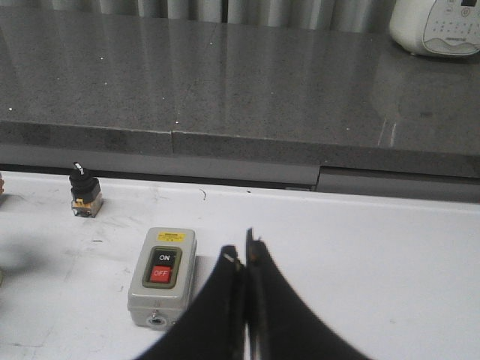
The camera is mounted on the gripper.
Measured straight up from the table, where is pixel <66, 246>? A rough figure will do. About 0 inches.
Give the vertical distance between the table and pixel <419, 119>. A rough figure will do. About 4 inches.
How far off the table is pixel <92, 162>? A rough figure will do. About 1 inch.
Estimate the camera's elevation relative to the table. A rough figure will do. About 14 inches.
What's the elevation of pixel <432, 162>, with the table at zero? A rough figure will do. About 3 inches.
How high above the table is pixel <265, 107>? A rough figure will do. About 4 inches.
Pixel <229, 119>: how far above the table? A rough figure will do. About 4 inches.
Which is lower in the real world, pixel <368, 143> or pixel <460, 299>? Pixel <460, 299>.
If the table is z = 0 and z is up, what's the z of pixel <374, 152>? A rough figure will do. About 3 inches.
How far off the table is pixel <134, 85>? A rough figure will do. About 4 inches.
